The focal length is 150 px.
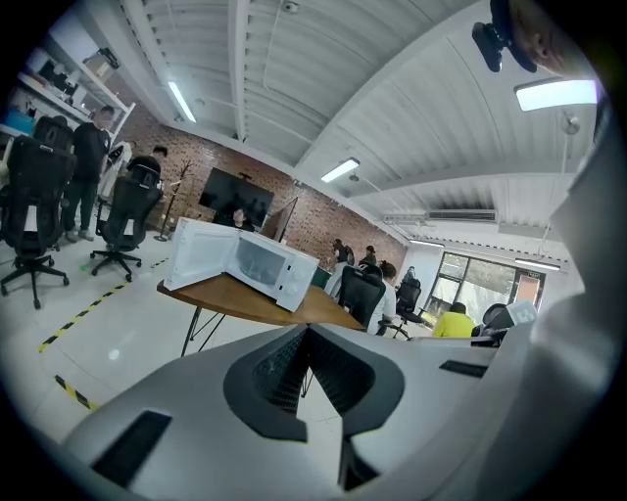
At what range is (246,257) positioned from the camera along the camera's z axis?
2.437ft

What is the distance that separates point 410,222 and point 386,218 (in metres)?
0.95

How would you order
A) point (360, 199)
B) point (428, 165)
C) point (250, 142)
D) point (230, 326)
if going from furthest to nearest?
point (360, 199)
point (250, 142)
point (428, 165)
point (230, 326)

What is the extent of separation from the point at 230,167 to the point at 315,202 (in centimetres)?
234.4

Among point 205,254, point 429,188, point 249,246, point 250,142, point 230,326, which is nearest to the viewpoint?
point 205,254

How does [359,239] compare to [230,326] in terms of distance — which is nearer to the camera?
[230,326]

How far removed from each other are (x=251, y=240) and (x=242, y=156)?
11.362 ft

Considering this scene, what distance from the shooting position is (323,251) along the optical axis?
169.42 inches

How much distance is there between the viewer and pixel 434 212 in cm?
279.7

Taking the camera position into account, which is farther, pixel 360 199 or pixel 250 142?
pixel 360 199

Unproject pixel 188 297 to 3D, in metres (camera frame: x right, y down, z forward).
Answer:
(-0.432, 0.173, 0.415)

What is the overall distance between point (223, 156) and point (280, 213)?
1.99m

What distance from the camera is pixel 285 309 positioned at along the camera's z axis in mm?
659

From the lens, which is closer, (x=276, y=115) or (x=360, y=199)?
(x=276, y=115)

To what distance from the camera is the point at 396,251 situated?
569.4 cm

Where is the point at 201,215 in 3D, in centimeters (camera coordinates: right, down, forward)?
(-223.8, -67.1, 255.1)

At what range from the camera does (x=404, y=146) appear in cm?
177.9

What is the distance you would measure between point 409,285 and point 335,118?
11.647 feet

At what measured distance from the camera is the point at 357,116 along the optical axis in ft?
5.34

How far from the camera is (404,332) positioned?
2543 millimetres

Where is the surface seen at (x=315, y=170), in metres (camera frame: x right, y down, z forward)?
(0.107, -2.114, 3.716)

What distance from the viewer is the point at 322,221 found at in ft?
13.68

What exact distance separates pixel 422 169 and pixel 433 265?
4096 mm
